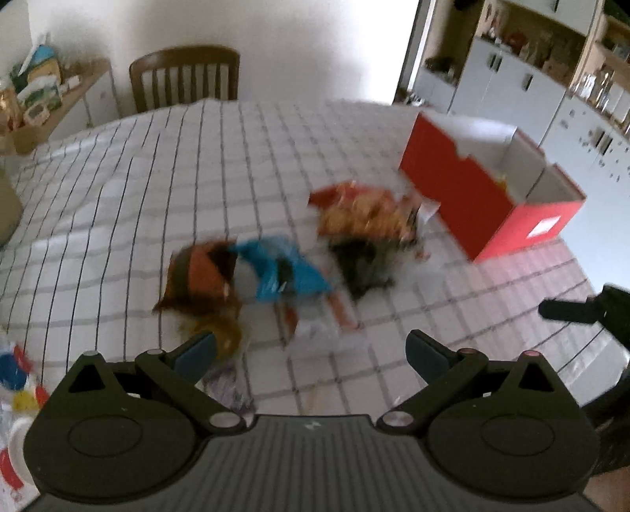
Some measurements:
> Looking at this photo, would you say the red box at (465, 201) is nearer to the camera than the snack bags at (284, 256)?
no
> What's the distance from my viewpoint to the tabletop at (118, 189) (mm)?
361 mm
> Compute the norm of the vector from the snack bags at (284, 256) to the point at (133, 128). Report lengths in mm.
477 mm
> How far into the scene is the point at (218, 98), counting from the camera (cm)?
99.7 cm
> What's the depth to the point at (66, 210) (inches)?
13.0 in
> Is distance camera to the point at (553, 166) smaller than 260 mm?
no
